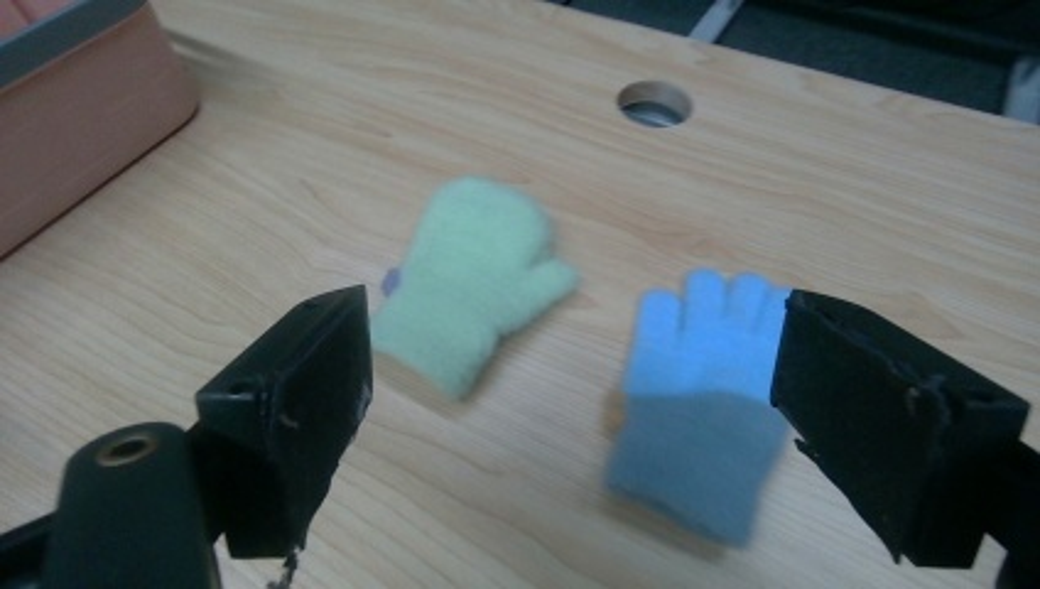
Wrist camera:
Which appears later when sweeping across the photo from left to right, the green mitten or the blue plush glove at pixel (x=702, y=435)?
The blue plush glove

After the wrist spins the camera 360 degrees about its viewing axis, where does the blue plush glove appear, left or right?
Right

